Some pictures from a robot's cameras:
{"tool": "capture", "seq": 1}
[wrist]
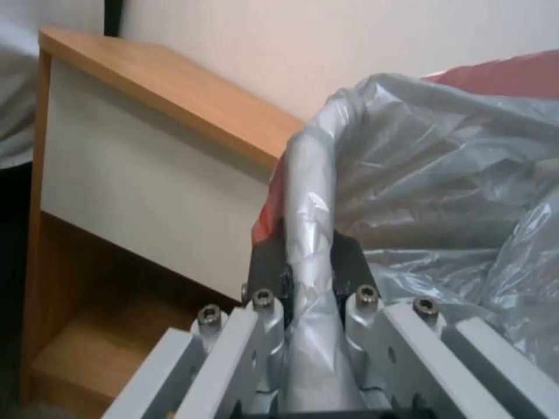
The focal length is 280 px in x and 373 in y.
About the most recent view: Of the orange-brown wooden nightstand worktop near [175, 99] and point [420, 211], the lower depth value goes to point [420, 211].
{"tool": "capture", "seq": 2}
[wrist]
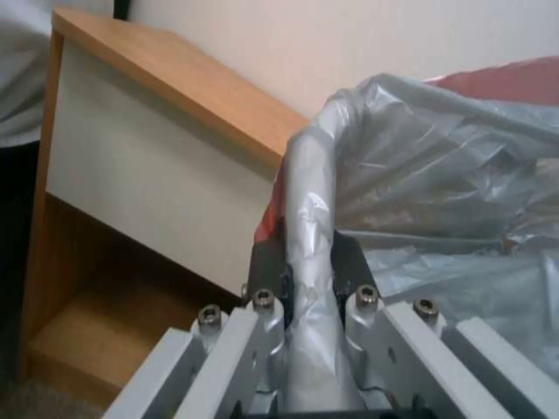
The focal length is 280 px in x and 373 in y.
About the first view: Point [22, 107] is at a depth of 39.6 centimeters.
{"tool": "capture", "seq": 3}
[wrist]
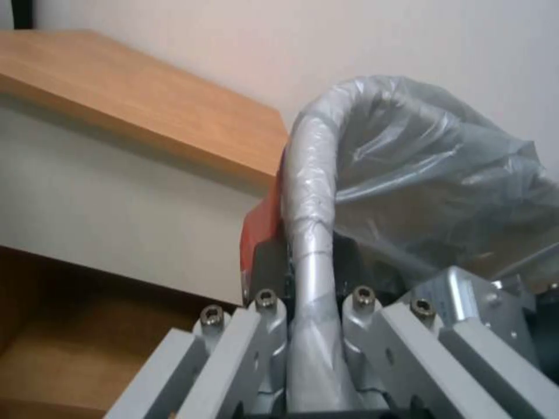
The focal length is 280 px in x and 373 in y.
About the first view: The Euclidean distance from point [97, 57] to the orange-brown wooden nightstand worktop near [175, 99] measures 9.7 centimeters.
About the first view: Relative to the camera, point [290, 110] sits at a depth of 67.4 centimeters.
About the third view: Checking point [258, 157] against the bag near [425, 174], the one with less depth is the bag near [425, 174].
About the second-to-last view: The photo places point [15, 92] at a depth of 37.3 centimeters.
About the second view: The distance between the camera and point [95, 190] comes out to 37.8 centimeters.
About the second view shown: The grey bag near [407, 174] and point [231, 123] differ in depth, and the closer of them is the grey bag near [407, 174].
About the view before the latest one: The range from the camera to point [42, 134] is 35.4 centimeters.
